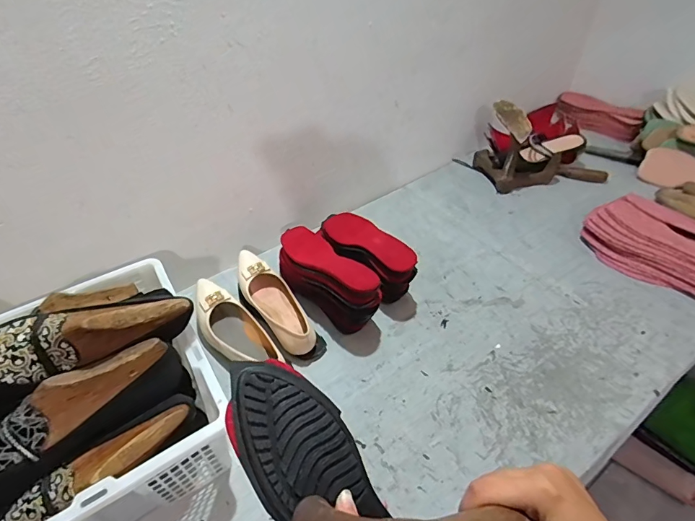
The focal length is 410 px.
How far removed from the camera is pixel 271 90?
2.420ft

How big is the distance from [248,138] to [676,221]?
2.965 ft

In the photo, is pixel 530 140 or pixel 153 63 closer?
pixel 153 63

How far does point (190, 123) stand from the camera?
67.0cm

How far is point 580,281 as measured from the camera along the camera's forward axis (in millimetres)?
842

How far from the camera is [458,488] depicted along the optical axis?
1.830ft

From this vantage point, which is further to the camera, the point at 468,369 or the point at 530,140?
the point at 530,140

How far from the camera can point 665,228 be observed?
87.2 cm

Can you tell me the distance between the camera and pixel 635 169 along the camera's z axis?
1.114 m

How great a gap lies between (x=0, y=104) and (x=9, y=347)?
32.7 cm

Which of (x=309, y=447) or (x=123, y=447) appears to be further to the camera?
(x=123, y=447)

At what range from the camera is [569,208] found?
1.056 meters

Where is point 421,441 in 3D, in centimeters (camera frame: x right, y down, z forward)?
(10.9, 26.8, 61.2)

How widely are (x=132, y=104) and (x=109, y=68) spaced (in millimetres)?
54

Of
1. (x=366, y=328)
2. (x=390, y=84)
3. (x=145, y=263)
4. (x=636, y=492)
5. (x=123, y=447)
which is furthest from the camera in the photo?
(x=636, y=492)

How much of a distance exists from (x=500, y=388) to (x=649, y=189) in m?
0.761

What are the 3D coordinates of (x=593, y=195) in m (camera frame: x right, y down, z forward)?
(0.631, -0.166, 1.086)

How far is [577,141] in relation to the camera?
1.074 metres

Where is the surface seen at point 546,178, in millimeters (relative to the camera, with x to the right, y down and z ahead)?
(519, -214, 1101)

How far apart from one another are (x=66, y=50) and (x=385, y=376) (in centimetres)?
66.5

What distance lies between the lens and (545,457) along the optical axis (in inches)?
23.19

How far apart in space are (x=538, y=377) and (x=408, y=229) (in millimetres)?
430

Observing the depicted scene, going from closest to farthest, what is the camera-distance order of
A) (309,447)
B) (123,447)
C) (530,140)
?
(309,447)
(123,447)
(530,140)
